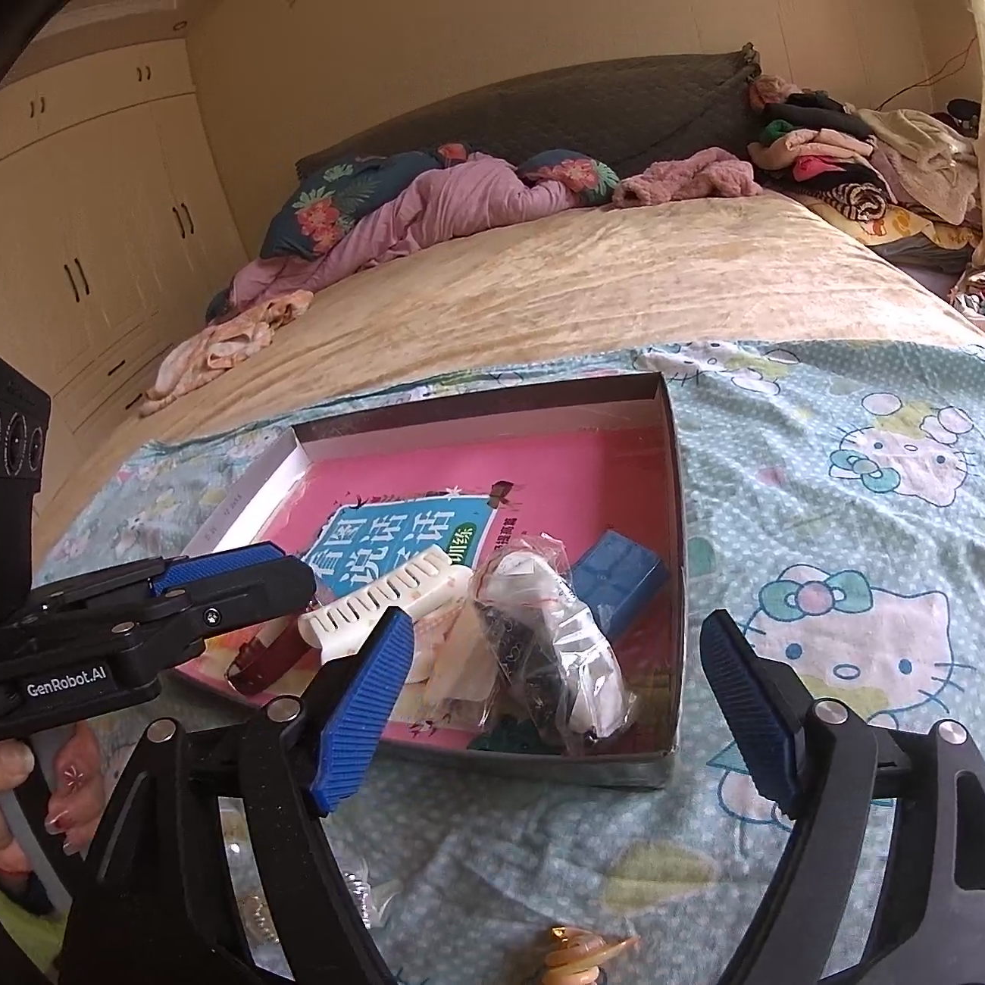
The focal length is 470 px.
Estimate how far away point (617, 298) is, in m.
0.51
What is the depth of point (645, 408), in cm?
28.6
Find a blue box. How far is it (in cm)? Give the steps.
Location: (617, 576)
Opposite edges: (583, 555), (644, 607)
Size in pixels = √((644 - 583)² + (607 - 555)²) = 80 px
Physical size ≈ 3.1 cm
Distance = focal length × physical size / size in pixels = 470 × 3.1 / 80 = 18.2 cm
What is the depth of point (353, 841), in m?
0.13
